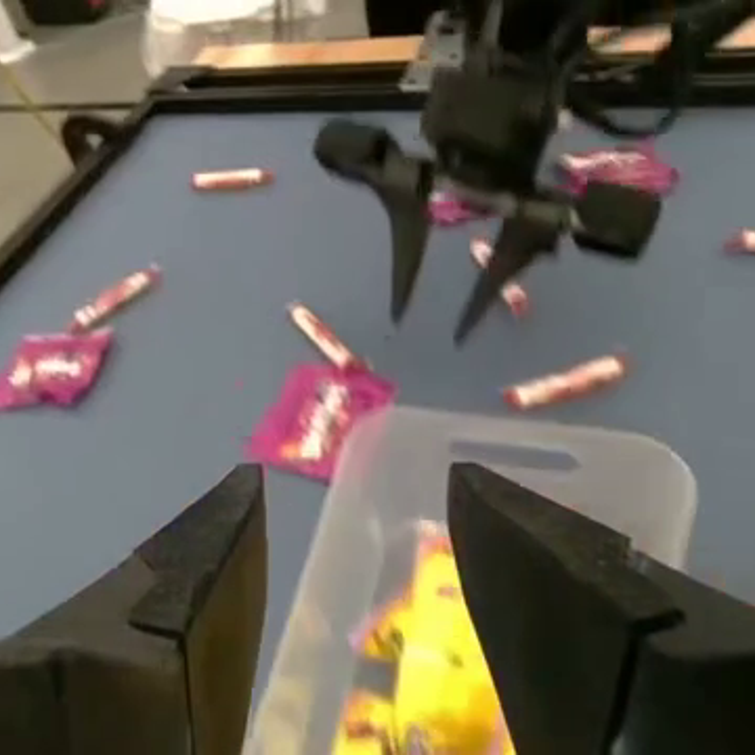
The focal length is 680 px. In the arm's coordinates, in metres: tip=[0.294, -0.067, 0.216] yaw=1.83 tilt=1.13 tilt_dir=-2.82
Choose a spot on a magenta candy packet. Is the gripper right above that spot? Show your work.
Magenta candy packet: at (49, 376)
Where the gripper would land: below the picture
Error right in the picture: about -0.214 m
Error up in the picture: about 0.281 m
Picture right, in the arm's axes = (cos(yaw), sin(yaw)) = (cos(1.83), sin(1.83)) = (-0.256, 0.967)
Picture up, in the arm's axes = (-sin(yaw), cos(yaw)) = (-0.967, -0.256)
Move = error right * picture right + error up * picture up = -0.214 * (-0.256, 0.967) + 0.281 * (-0.967, -0.256) = (-0.217, -0.279) m
New position = tip + move = (0.294, -0.067) + (-0.217, -0.279) = (0.077, -0.346) m
Distance to move = sqrt((-0.217)^2 + (-0.279)^2) = 0.353 m
Lined up (within 0.02 m)? 0.353 >= 0.02, so no
